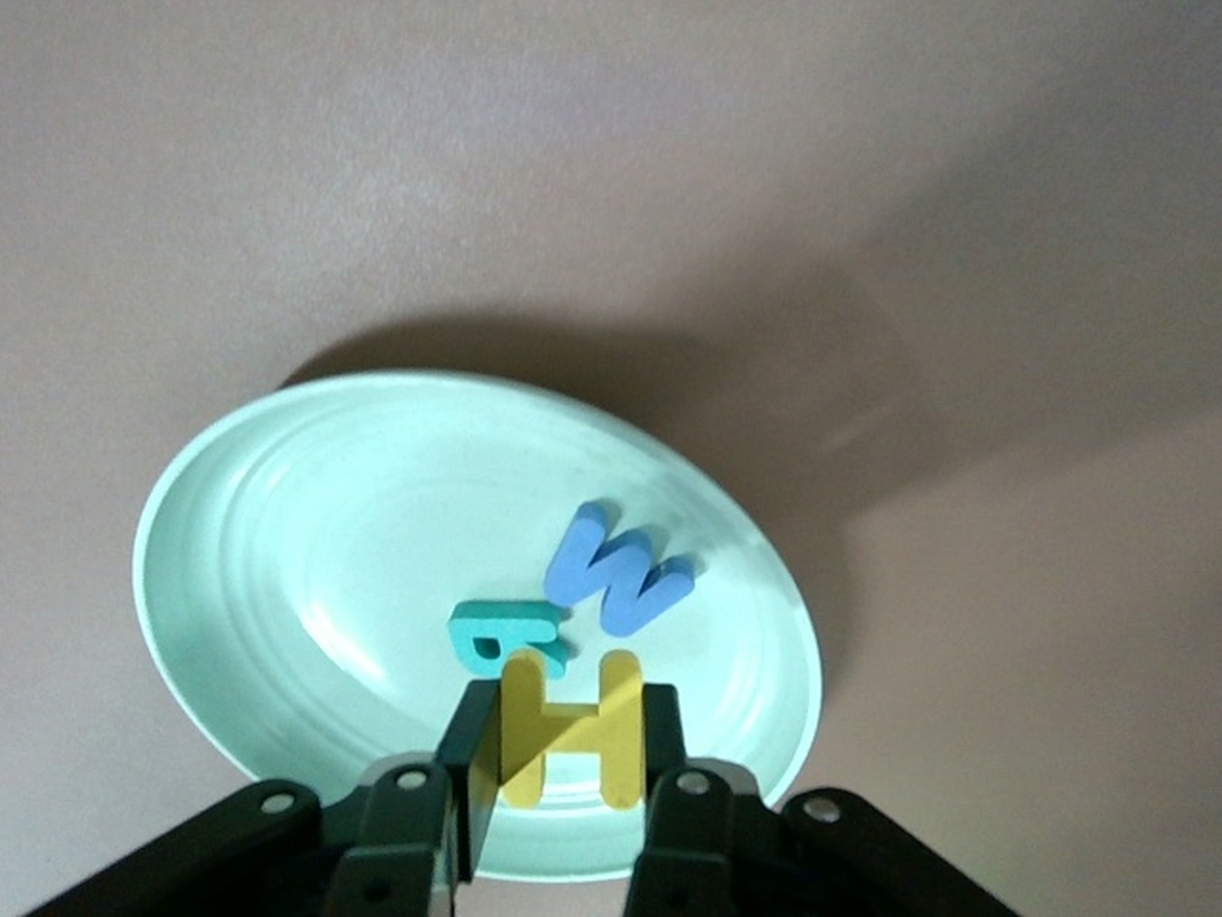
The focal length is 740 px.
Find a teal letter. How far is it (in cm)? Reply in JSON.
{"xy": [501, 635], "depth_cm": 22.0}
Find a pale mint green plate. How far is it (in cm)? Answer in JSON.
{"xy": [325, 554], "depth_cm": 22.5}
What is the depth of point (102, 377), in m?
0.208
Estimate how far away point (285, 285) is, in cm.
18.6
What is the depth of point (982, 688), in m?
0.224
